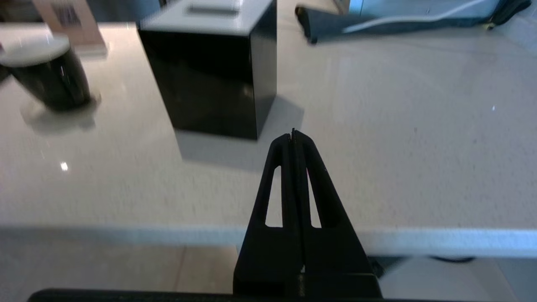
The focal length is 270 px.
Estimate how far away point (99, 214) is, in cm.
29.6
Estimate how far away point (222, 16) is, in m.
0.290
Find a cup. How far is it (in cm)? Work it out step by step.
Position in the image: (48, 75)
Endpoints: (33, 39), (55, 110)
Span in the image = √((55 − 33)² + (110 − 39)²) = 74 px
Physical span ≈ 10.8 cm
Depth = focal length × physical span ÷ span in the image = 270 × 10.8 ÷ 74 = 39.4 cm
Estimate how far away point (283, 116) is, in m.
0.404
